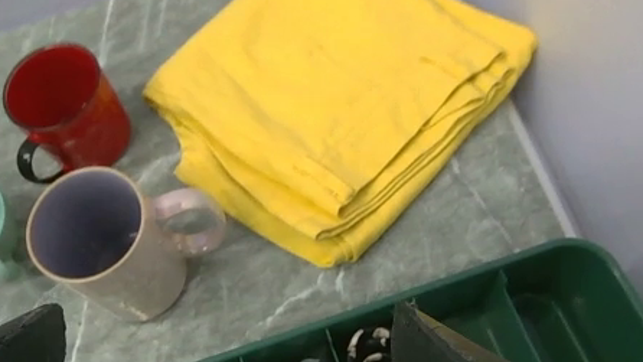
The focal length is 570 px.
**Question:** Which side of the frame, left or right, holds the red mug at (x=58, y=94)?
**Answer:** left

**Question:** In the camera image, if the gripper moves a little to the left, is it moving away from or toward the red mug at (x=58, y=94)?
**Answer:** toward

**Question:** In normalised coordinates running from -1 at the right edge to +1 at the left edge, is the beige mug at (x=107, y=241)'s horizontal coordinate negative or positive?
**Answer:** positive

